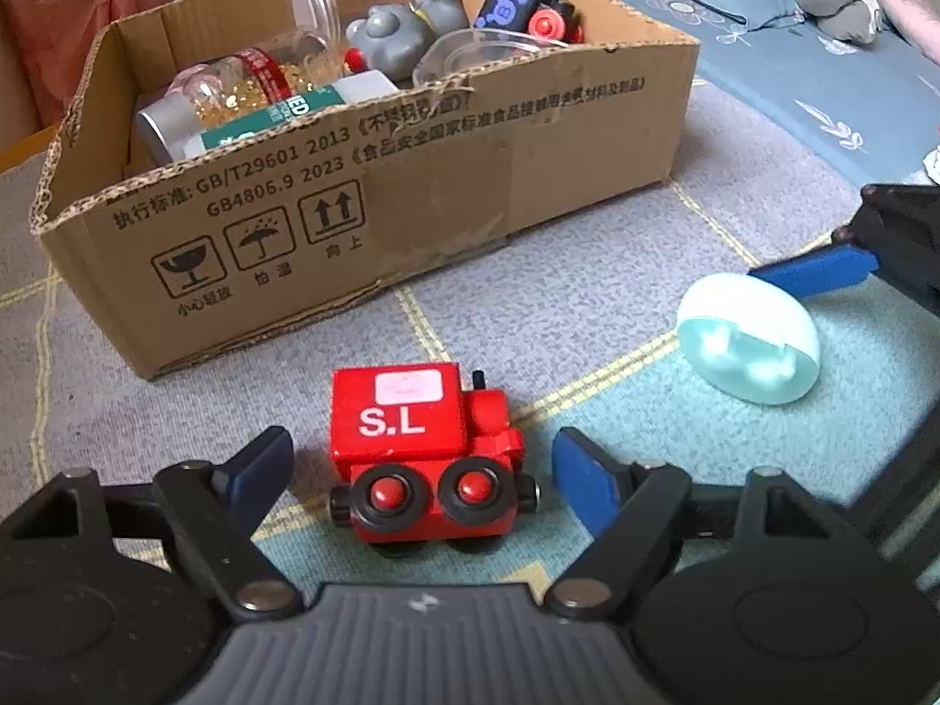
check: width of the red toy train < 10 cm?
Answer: yes
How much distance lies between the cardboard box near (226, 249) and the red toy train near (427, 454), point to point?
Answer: 8.6 cm
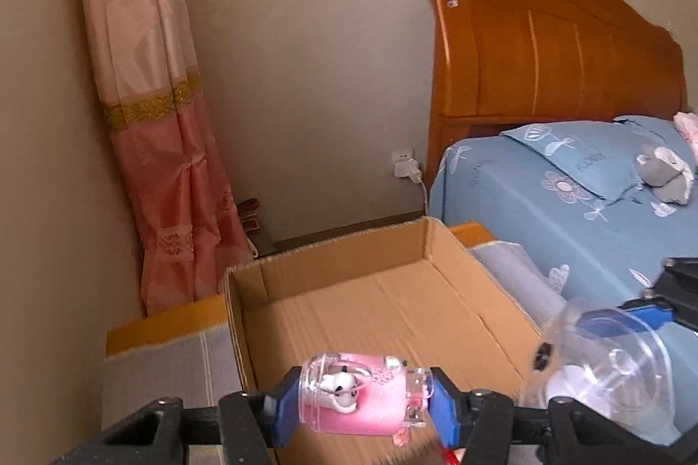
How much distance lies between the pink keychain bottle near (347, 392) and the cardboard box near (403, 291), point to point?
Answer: 31.5 cm
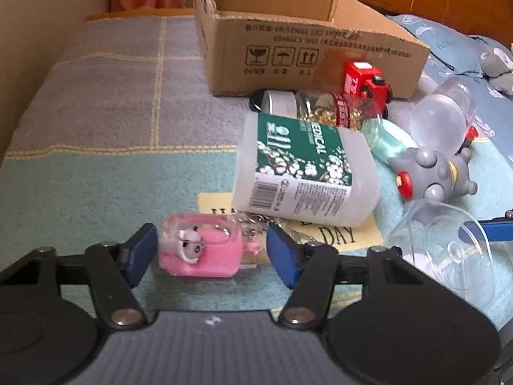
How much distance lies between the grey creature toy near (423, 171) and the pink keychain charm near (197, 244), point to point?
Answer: 16.5 cm
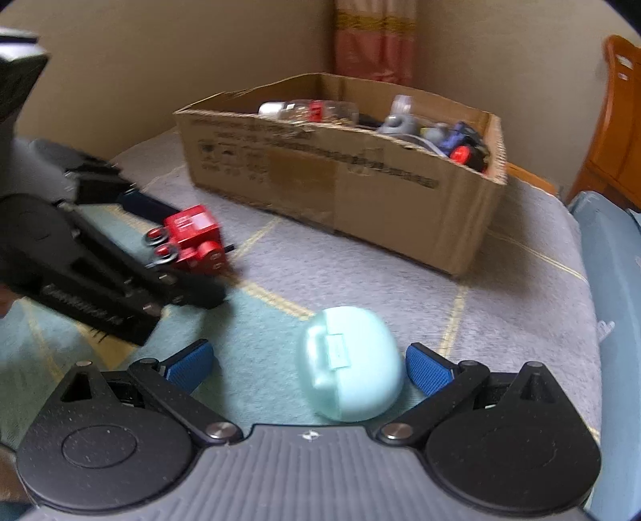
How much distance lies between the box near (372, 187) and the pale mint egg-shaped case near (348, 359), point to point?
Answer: 10.3 cm
